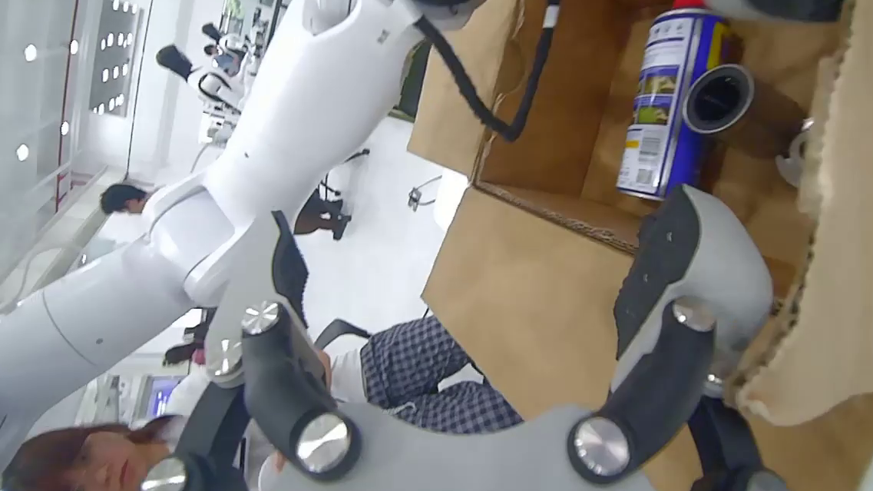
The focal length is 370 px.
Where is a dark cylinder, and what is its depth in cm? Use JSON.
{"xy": [718, 96], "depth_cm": 26.2}
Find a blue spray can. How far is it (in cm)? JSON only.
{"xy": [676, 101], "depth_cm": 28.8}
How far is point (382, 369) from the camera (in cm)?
89.0
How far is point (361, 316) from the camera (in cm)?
243.0
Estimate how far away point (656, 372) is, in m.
0.07
